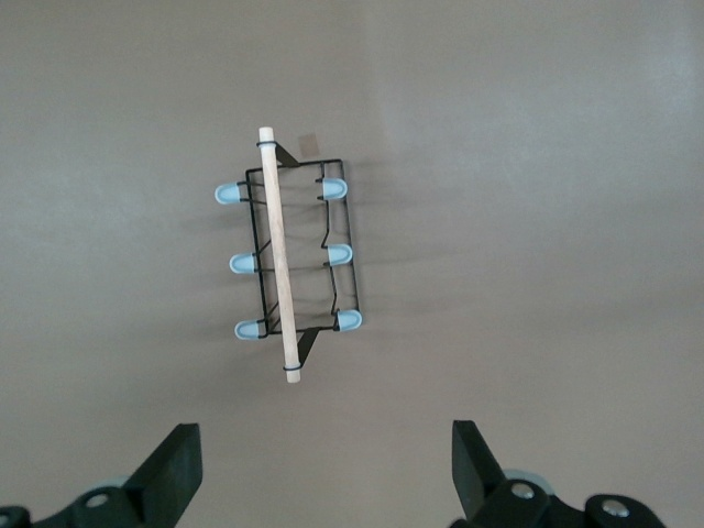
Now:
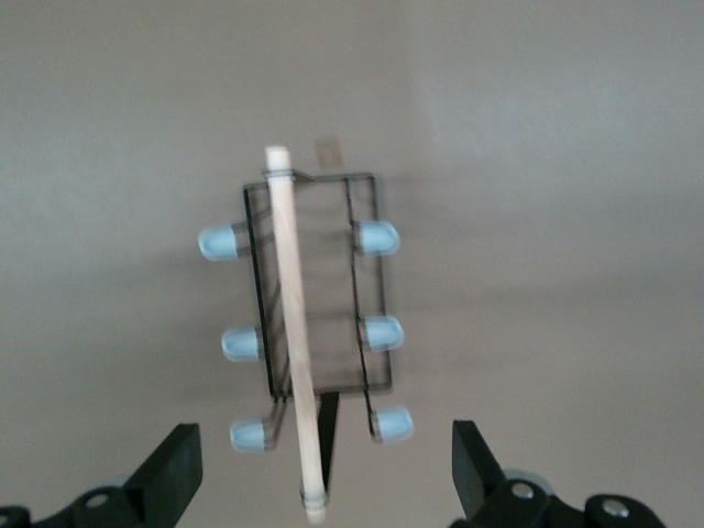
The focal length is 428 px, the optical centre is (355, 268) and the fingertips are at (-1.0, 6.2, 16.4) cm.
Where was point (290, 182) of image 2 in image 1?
[274, 149]
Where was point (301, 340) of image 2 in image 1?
[282, 252]
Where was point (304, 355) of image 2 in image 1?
[283, 263]
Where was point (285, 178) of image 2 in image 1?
[271, 147]
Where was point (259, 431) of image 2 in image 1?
[254, 327]
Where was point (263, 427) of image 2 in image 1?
[258, 327]
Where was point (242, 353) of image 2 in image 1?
[243, 270]
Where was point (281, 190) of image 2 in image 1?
[268, 155]
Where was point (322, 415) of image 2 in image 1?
[303, 339]
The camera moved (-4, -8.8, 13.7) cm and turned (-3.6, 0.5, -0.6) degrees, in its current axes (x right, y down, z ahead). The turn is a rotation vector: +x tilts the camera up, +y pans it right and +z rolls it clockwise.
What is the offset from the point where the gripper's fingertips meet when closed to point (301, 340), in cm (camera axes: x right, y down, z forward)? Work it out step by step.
In image 1: (282, 252)
Lens distortion: small
With the camera's turn undone = (282, 252) rotated by (3.6, -0.5, 0.6) degrees = (278, 224)
Parallax in y = 224 - 340 = -116 px
Pixels from centre = 224 - 268 = -44 px
Depth = (focal length · move down - pixels from centre · move ahead) / parallax = (428 · (-8.8) - (-44) · 13.7) / (-116) = (-3766.4 - (-602.8)) / (-116) = -3163.6 / (-116) = 27.3 cm
Right of the camera = (x - centre x) · depth / focal length = (301 - 355) · 27.3 / 428 = -3.4 cm
Down from the camera = (y - centre y) · depth / focal length = (340 - 268) · 27.3 / 428 = 4.6 cm
Offset = (right, down, depth) - fingertips = (-3.4, 4.6, 27.3) - (-1.0, 6.2, 16.4) = (-2.4, -1.6, 10.9) cm
Between the fingers? no
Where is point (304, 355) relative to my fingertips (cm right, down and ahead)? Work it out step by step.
In image 1: (283, 263)
Lens distortion: small
With the camera's turn undone = (283, 263) rotated by (3.6, -0.5, 0.6) degrees = (279, 235)
Parallax in y = 235 - 355 = -120 px
Pixels from centre = 235 - 268 = -33 px
Depth = (focal length · move down - pixels from centre · move ahead) / parallax = (428 · (-8.8) - (-33) · 13.7) / (-120) = (-3766.4 - (-452.1)) / (-120) = -3314.3 / (-120) = 27.6 cm
Right of the camera = (x - centre x) · depth / focal length = (304 - 355) · 27.6 / 428 = -3.3 cm
Down from the camera = (y - centre y) · depth / focal length = (355 - 268) · 27.6 / 428 = 5.6 cm
Offset = (right, down, depth) - fingertips = (-3.3, 5.6, 27.6) - (-1.0, 6.2, 16.4) = (-2.3, -0.6, 11.2) cm
Between the fingers? no
